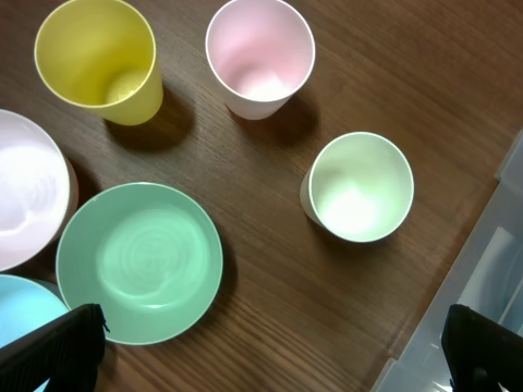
Operator: relative position of the yellow cup wrt fingertips in gripper coords
I need it in cm.
Robot: 14.6 centimetres left; 4.3 centimetres up; 23.6 centimetres forward
Operator: How far forward, along the gripper's axis, is the pale pink bowl at (0, 173) from the tips of the jaws, in cm?
Robot: 20.2 centimetres
Operator: gripper has to go left to reach the pale pink bowl at (0, 173)?
Robot: Yes
